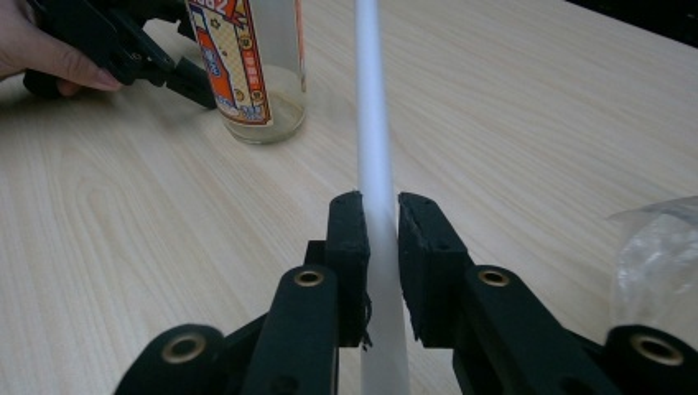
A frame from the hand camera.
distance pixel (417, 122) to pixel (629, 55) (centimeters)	25.4
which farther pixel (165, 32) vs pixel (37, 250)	pixel (165, 32)
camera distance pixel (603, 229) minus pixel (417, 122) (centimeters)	-5.9
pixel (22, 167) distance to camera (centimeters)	23.2
